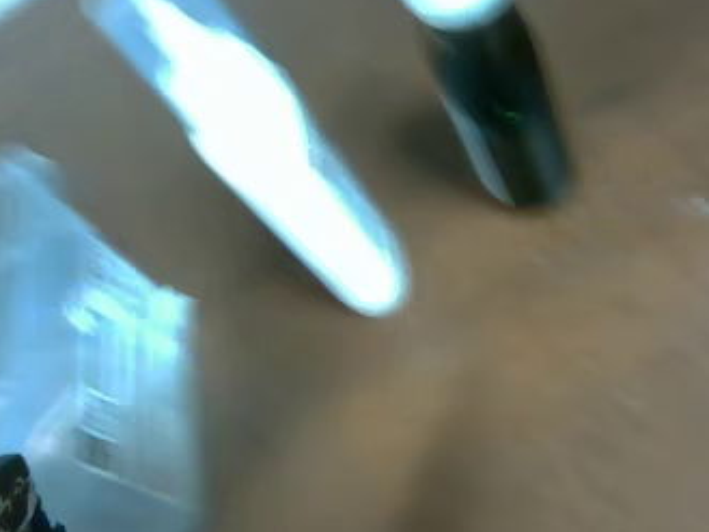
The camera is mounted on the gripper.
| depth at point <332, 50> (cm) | 36.4 |
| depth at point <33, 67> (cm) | 50.5 |
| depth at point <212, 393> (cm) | 28.8 |
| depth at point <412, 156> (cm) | 30.3 |
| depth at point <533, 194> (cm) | 25.4 |
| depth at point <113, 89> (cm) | 44.1 |
